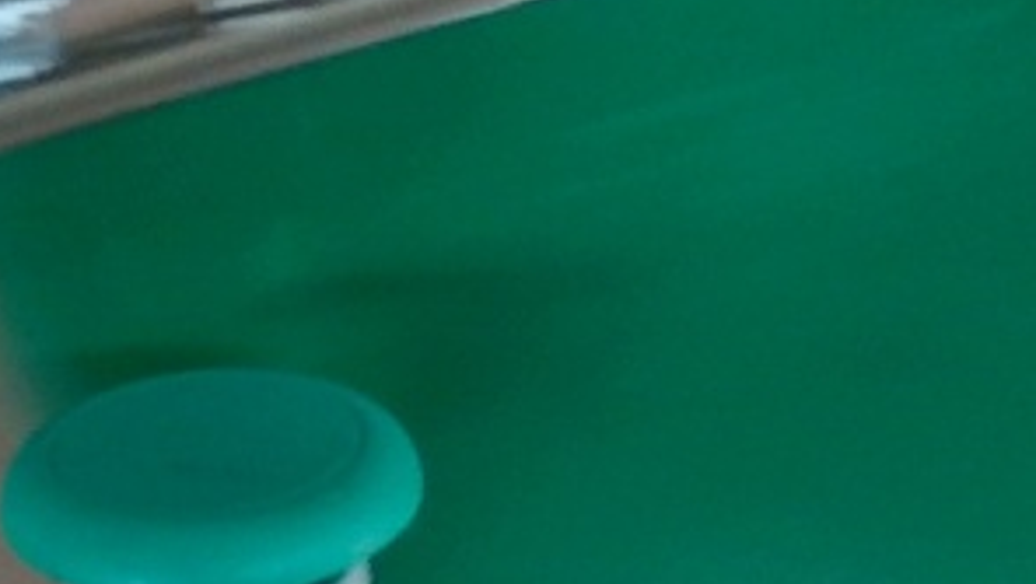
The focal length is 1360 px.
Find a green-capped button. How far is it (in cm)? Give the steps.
Location: (190, 491)
Endpoints: (5, 493), (418, 493)
Size in the image = 418 - 5 = 413 px
Physical size ~ 4.0 cm
Distance from the camera = focal length * physical size / size in the image = 1360 * 4.0 / 413 = 13.2 cm
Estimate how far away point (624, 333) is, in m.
0.172
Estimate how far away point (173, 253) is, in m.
0.162
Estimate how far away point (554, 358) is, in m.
0.172
